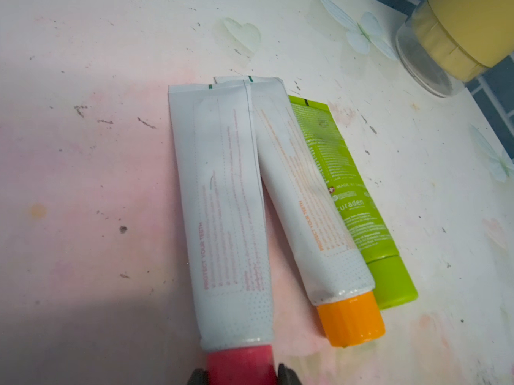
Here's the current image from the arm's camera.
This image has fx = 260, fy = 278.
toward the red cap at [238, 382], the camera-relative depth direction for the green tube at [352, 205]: closer
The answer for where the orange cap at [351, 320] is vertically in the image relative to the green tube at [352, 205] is down.
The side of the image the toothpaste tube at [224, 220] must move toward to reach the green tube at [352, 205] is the right.
